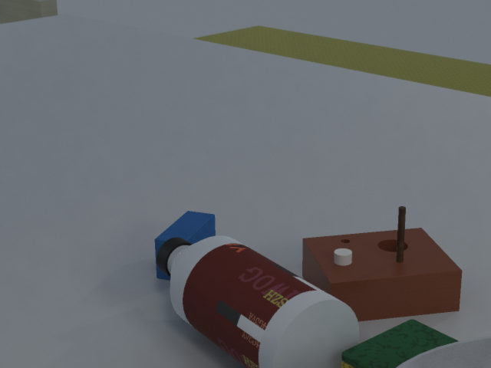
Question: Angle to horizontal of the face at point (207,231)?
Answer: Approx. 90°.

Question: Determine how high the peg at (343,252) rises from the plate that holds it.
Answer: Approx. 0.8 centimetres.

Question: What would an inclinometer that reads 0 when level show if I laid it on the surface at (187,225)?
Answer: Approx. 0°.

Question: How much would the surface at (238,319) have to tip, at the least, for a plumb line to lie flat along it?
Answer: Approx. 25°.

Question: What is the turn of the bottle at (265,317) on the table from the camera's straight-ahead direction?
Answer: Approx. 34°.

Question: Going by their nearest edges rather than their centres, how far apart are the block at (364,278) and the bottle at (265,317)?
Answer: Approx. 3.3 centimetres.

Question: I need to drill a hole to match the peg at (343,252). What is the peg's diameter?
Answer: Approx. 1.3 centimetres.

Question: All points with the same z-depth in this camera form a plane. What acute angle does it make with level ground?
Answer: Approx. 70°.

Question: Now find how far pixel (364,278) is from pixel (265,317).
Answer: Approx. 12.5 centimetres.

